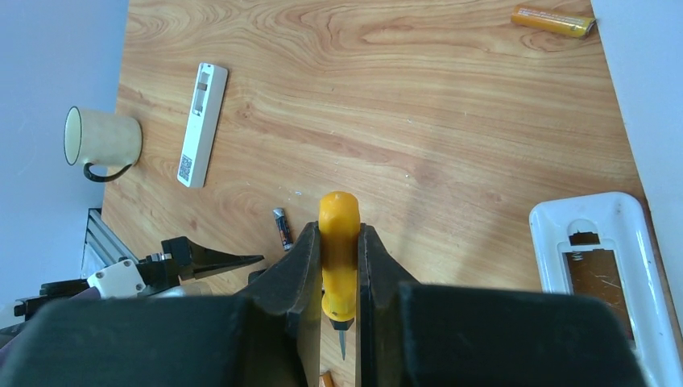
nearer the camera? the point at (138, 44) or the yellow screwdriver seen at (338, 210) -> the yellow screwdriver seen at (338, 210)
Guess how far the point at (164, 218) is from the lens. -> about 50.7 cm
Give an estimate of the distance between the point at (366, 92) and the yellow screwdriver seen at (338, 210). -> about 18.3 cm
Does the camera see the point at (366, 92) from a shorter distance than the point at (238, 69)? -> yes
